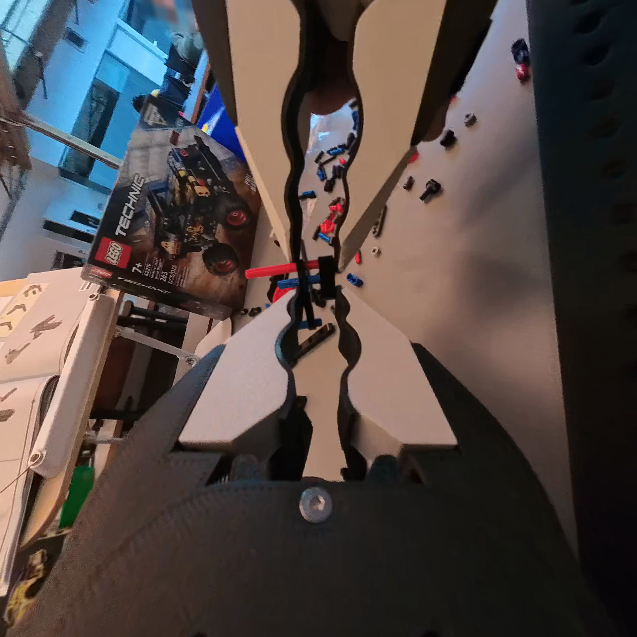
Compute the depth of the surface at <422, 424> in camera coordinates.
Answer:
Roughly 2.7 inches.
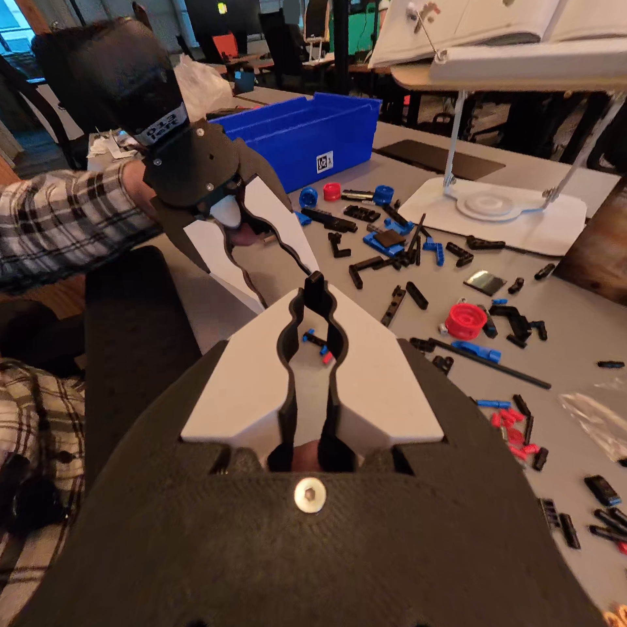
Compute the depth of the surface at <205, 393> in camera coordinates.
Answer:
Roughly 2.9 inches.
